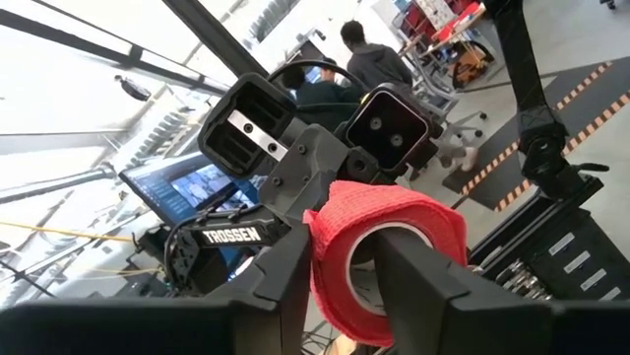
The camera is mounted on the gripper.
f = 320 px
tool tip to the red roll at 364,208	15 millimeters
